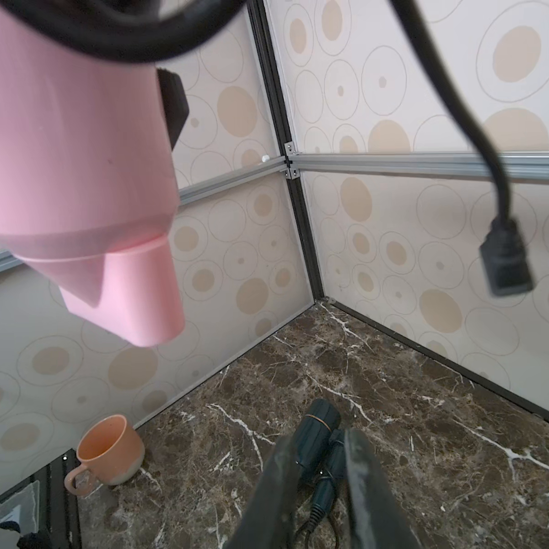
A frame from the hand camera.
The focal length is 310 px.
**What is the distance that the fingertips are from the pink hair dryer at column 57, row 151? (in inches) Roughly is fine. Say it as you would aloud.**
four inches

